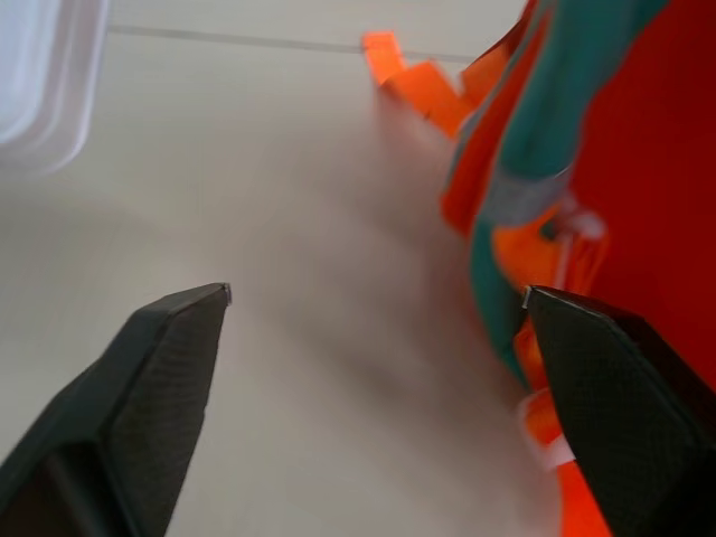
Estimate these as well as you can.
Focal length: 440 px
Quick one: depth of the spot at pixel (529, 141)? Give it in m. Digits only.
0.116
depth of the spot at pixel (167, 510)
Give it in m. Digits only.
0.068
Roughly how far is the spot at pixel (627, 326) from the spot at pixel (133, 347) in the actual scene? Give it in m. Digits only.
0.077
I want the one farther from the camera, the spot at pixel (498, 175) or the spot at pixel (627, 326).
spot at pixel (498, 175)
